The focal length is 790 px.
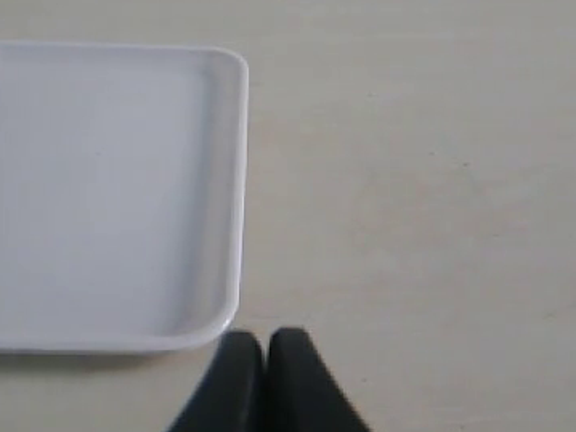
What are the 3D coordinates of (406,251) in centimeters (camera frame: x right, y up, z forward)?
(5.9, -1.7, 39.5)

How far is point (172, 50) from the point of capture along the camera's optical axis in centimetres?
52.5

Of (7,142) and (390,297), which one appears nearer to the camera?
(390,297)

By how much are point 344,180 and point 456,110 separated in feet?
0.354

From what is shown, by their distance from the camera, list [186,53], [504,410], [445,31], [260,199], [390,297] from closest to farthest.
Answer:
1. [504,410]
2. [390,297]
3. [260,199]
4. [186,53]
5. [445,31]

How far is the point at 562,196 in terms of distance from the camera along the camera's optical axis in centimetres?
43.5

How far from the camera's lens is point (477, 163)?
1.494 feet

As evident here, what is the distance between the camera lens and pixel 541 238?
40.7cm

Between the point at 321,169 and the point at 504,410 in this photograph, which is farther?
the point at 321,169

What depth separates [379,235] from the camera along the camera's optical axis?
1.324 ft

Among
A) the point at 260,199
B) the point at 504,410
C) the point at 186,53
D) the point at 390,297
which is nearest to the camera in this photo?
the point at 504,410

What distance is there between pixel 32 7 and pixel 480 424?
446mm

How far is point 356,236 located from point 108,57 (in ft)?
0.753

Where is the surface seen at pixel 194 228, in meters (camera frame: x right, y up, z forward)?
(-0.047, -0.006, 0.399)

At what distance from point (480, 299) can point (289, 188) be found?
118 mm

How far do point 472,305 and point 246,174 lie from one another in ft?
0.469

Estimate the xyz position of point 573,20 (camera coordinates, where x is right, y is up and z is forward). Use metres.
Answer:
(0.219, 0.150, 0.607)

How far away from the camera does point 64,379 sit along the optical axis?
325 mm

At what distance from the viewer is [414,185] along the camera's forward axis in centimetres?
43.7

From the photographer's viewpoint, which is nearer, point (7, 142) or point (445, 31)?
point (7, 142)

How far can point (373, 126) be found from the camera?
0.481 metres

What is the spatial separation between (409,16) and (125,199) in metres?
0.297

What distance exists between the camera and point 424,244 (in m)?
0.399
